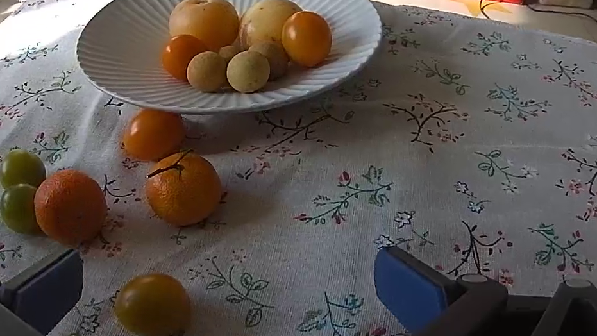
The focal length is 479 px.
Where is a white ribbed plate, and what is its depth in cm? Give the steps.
Position in the image: (117, 64)
Endpoints: (75, 53), (382, 26)
Size in pixels = sqrt((382 - 75)**2 + (53 - 26)**2) = 308 px
Physical size ~ 20.4 cm
Distance = focal length * physical size / size in pixels = 479 * 20.4 / 308 = 31.7 cm
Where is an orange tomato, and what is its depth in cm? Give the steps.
Position in the image: (154, 133)
Endpoints: (124, 132), (183, 141)
Size in pixels = sqrt((183 - 124)**2 + (141 - 132)**2) = 60 px
Physical size ~ 3.5 cm
Distance = focal length * physical size / size in pixels = 479 * 3.5 / 60 = 27.9 cm
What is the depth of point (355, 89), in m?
0.304
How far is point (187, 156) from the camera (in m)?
0.239
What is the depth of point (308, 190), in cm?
24.4
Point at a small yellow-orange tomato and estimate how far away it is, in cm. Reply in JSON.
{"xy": [152, 305], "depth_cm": 18.5}
